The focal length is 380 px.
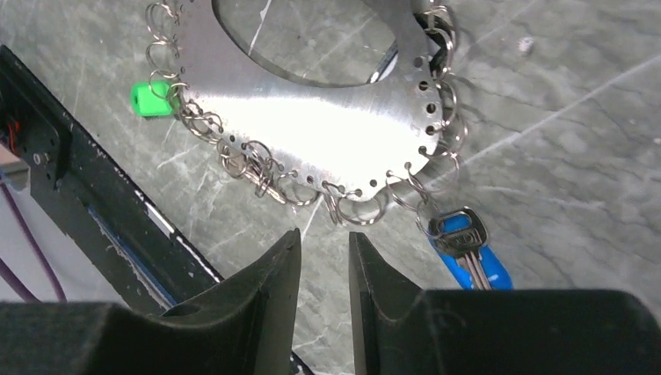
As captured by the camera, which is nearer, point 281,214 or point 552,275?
point 552,275

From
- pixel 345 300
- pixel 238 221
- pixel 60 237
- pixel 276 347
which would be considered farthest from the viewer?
pixel 60 237

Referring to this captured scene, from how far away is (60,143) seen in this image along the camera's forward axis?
0.325 meters

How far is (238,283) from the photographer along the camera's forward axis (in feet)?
0.299

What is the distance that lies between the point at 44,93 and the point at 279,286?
0.351 m

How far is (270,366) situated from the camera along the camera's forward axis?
0.274ft

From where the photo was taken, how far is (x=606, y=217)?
0.142 m

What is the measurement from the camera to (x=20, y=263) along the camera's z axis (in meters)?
0.468

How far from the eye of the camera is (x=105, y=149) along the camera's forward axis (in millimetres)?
311

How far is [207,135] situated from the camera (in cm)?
24.4

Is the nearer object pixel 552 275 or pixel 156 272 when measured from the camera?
pixel 552 275

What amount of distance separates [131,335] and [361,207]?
166 millimetres

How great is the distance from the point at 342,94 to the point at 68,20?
0.808ft

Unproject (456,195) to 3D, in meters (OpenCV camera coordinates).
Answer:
(0.057, 0.004, 0.170)

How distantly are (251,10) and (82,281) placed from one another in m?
0.342

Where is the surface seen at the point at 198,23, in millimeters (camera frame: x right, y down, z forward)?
(-76, -94, 221)

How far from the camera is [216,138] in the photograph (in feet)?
0.790

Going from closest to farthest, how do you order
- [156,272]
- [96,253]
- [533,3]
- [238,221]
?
[533,3] < [238,221] < [156,272] < [96,253]

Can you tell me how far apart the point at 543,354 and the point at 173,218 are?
0.291 m

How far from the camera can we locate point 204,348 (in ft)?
0.154

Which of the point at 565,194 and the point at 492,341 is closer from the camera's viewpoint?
the point at 492,341

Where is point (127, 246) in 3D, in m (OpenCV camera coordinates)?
(-0.173, 0.050, 0.329)

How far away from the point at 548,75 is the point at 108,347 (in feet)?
0.517
